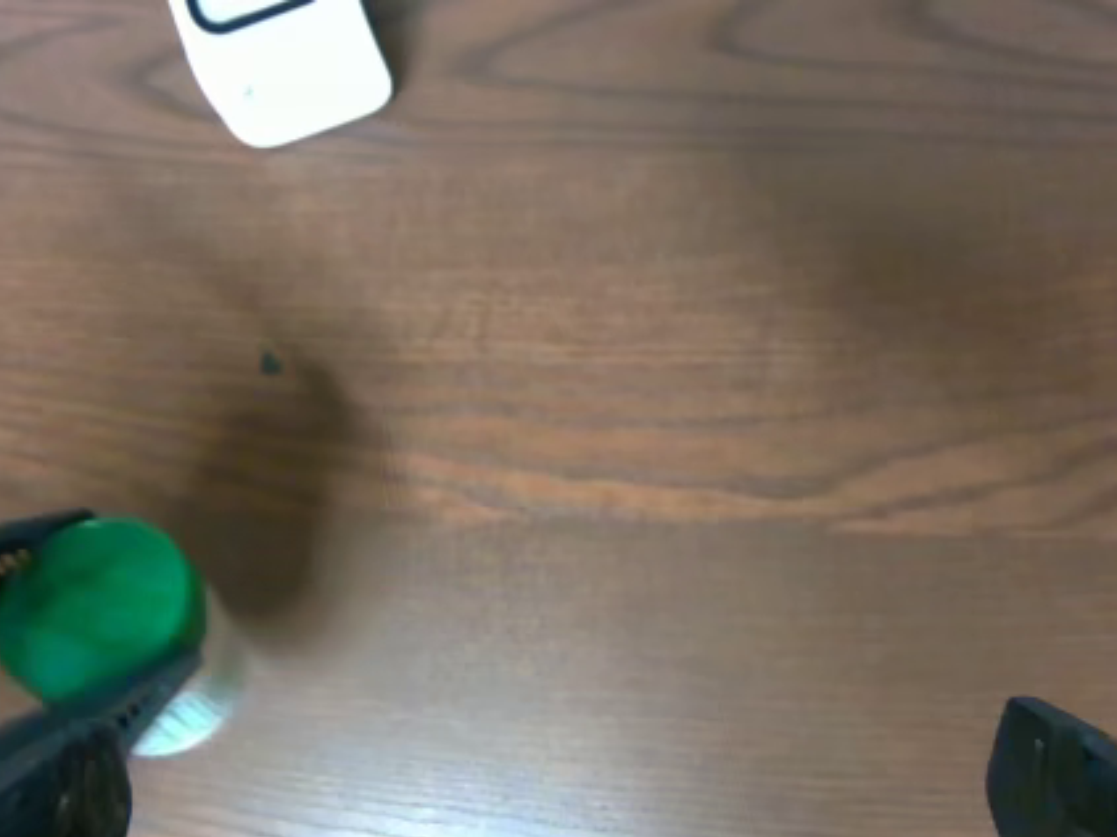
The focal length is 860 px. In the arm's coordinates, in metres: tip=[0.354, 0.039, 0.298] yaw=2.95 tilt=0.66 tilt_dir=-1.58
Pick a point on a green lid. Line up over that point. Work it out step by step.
Green lid: at (101, 605)
Where the gripper would land: (635, 695)
Error right in the image ≈ -0.179 m
Error up in the image ≈ 0.031 m
Image right, in the arm's axes = (cos(yaw), sin(yaw)) = (cos(2.95), sin(2.95)) = (-0.982, 0.190)
Image up, in the arm's axes = (-sin(yaw), cos(yaw)) = (-0.190, -0.982)
Move = error right × image right + error up × image up = -0.179 × (-0.982, 0.190) + 0.031 × (-0.190, -0.982) = (0.170, -0.064) m
Target = tip + move = (0.354, 0.039) + (0.170, -0.064) = (0.524, -0.025) m
Distance to move = √(0.170² + (-0.064)²) = 0.182 m
Lined up before the move (within 0.02 m)? 0.182 ≥ 0.02, so no
